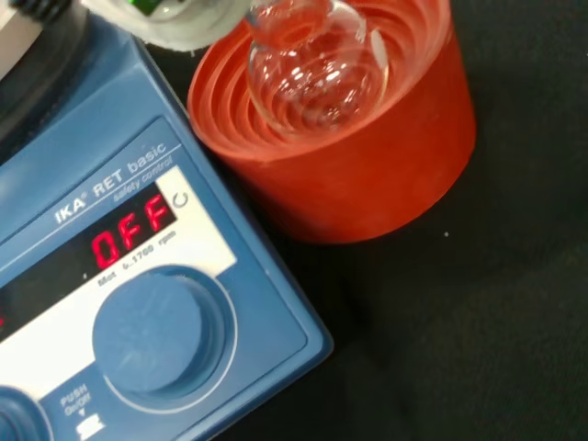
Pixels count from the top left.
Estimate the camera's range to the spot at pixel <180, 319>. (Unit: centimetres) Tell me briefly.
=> Approximately 14.6 cm.
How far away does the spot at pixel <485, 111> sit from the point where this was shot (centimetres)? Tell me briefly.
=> The spot at pixel <485, 111> sits about 20.9 cm away.
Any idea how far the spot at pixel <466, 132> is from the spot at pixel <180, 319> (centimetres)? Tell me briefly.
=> Close to 11.6 cm.
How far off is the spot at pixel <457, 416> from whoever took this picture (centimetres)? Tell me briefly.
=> Maybe 15.2 cm.
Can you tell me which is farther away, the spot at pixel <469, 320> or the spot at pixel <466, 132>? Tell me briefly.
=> The spot at pixel <466, 132> is the more distant one.
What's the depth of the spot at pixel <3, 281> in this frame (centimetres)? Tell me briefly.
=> Somewhere near 17.8 cm.
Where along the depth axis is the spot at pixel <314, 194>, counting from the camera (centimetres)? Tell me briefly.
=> 17.8 cm or so.
